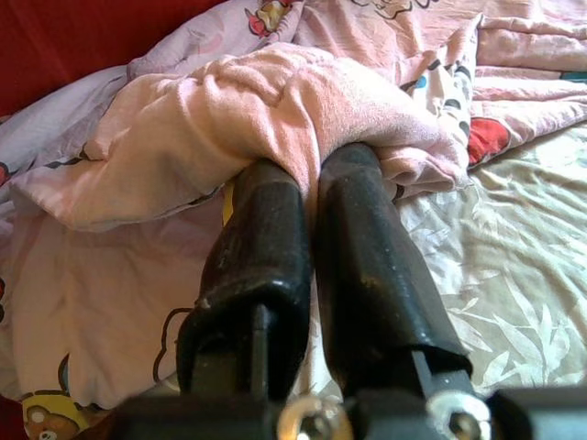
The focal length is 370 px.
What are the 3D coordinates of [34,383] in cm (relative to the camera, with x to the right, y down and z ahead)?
(-21.1, 13.5, 29.9)

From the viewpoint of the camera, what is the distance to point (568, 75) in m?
0.482

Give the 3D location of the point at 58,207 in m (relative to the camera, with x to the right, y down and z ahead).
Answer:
(-0.150, -0.007, 0.234)

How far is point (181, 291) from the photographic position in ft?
0.979

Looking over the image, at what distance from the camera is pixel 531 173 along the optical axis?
1.424 feet

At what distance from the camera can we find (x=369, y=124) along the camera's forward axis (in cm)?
8.6

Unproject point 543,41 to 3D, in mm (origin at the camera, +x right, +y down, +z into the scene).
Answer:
(334, -235, 480)

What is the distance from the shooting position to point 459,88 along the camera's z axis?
428 mm

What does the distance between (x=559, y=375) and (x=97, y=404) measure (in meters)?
0.408

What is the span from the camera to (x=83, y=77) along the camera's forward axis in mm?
438

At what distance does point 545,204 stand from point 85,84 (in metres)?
0.551

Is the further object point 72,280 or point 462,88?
point 462,88

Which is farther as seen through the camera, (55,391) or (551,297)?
(551,297)

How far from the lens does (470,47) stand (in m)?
0.462

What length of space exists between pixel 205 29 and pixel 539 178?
44.4 cm

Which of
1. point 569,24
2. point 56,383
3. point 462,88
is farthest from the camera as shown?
point 569,24

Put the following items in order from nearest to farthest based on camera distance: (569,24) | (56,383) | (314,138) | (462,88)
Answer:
1. (314,138)
2. (56,383)
3. (462,88)
4. (569,24)

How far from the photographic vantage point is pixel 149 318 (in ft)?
1.005

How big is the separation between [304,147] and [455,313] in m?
0.340

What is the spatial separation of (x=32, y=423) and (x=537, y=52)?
68.8 centimetres

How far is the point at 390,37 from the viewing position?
0.510 metres

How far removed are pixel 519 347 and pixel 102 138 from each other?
0.395 m
